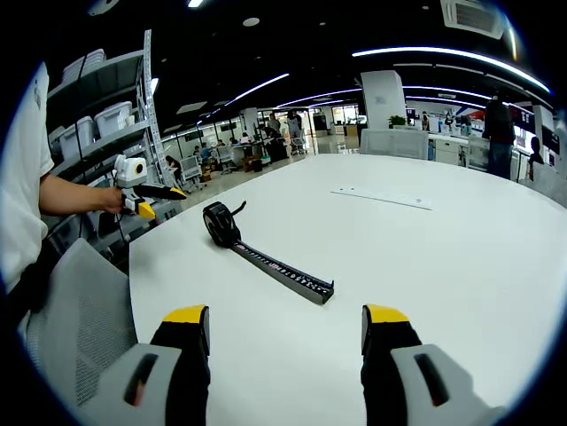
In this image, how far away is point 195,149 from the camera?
5063mm

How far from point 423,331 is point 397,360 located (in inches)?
4.96

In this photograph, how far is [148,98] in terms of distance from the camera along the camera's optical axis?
68.7cm

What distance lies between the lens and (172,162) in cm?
384.5

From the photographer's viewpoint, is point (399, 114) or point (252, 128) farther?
point (252, 128)

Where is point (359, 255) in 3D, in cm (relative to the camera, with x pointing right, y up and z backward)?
(11.6, -5.8, -28.1)

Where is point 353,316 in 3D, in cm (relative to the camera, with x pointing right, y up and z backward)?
(7.8, -11.4, -18.8)

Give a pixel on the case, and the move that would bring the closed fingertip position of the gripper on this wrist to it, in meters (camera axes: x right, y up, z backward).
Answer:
[220,224], offset (-0.136, 0.052, -0.228)

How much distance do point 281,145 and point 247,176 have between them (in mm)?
1505

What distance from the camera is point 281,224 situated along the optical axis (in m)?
0.421

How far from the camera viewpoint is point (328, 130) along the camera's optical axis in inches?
203.50

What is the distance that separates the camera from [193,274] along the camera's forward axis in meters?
0.307

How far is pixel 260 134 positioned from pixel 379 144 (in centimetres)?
466.3

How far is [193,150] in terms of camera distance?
528.3 centimetres

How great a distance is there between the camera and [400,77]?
3.636 m

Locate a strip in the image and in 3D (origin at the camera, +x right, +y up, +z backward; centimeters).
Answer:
(384,198), at (25.4, 5.4, -44.3)

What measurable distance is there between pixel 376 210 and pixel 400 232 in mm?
103

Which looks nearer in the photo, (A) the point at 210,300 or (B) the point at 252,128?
(A) the point at 210,300

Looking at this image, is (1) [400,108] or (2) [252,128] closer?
(1) [400,108]
